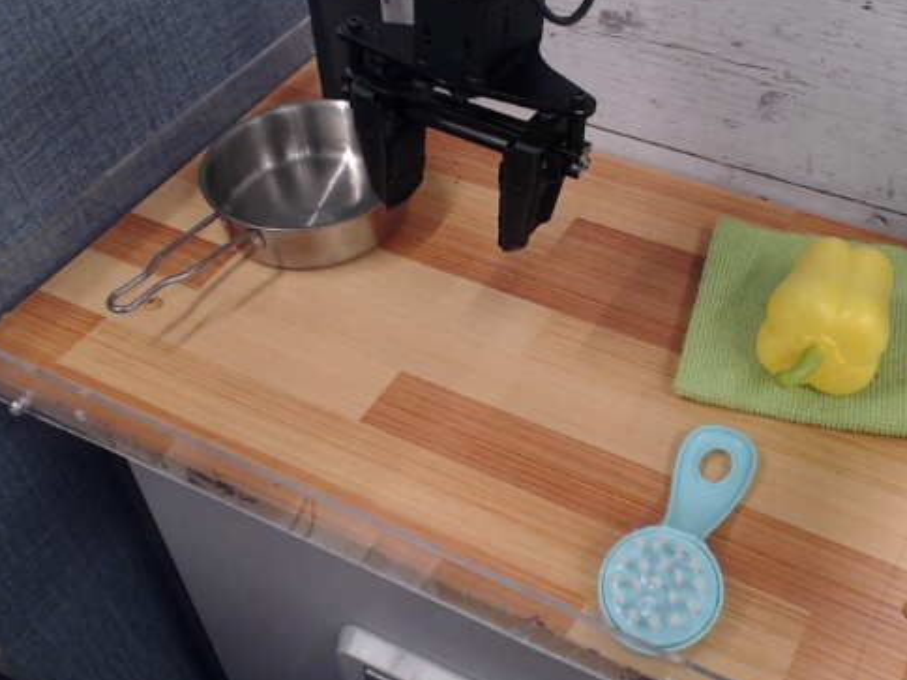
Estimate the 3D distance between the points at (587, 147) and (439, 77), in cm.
5.7
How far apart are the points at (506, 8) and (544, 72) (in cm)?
2.7
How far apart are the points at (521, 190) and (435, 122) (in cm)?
4.3
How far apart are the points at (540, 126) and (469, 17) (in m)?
0.044
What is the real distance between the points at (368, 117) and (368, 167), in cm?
2.3
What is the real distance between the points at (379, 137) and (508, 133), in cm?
5.2
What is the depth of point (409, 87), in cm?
42.2
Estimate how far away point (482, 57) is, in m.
0.383
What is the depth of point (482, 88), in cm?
39.0
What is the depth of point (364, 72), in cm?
41.8
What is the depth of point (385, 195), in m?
0.441
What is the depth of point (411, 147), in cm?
44.4
